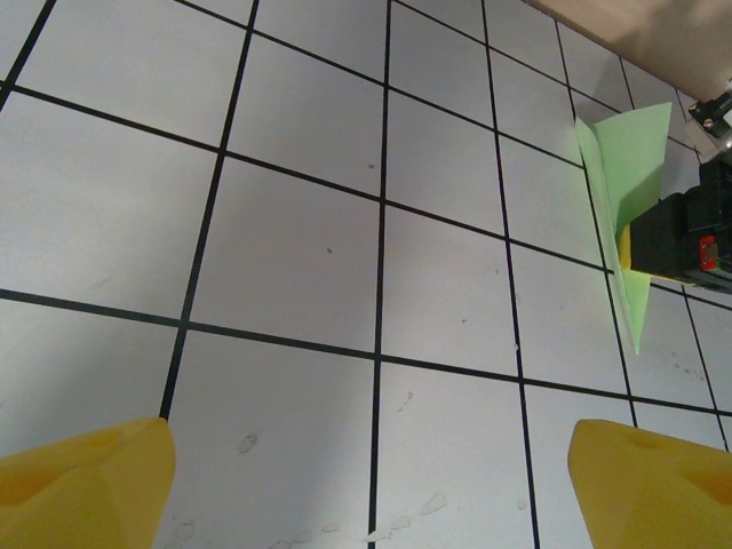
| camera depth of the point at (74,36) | 23.6 cm |
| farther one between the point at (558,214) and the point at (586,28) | The point at (586,28) |
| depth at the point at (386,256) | 27.1 cm |
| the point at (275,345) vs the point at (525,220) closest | The point at (275,345) |
